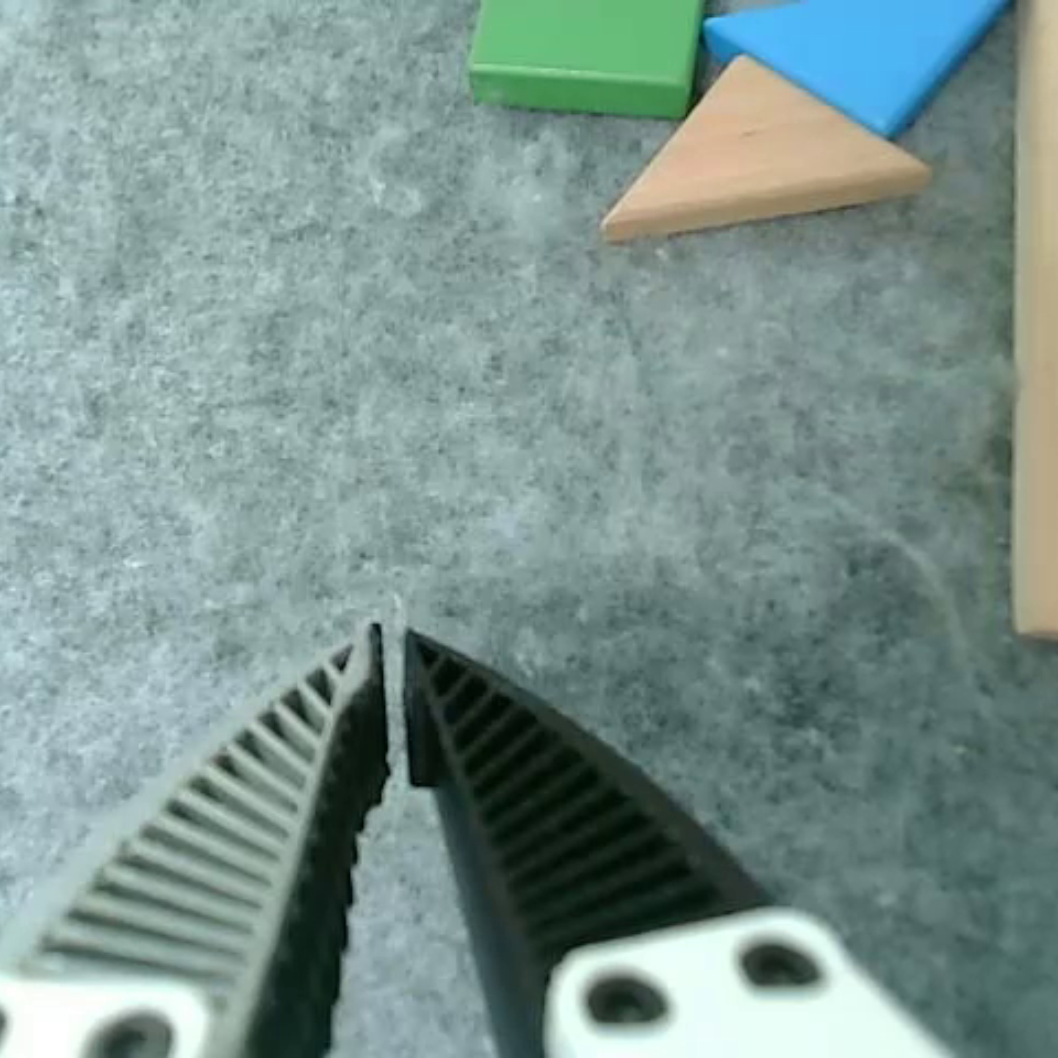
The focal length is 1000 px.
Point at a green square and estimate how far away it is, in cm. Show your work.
Location: (589, 47)
Endpoints: (470, 60), (697, 60)
Size in the image = 697 - 470 = 227 px
Physical size ≈ 2.2 cm
Depth = focal length · physical size / size in the image = 1000 · 2.2 / 227 = 9.7 cm
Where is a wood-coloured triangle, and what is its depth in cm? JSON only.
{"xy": [754, 177], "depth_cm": 9.4}
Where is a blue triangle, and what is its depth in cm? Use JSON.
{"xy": [856, 56], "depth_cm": 9.4}
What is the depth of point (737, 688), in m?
0.089
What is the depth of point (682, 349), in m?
0.095
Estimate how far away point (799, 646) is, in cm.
8.9
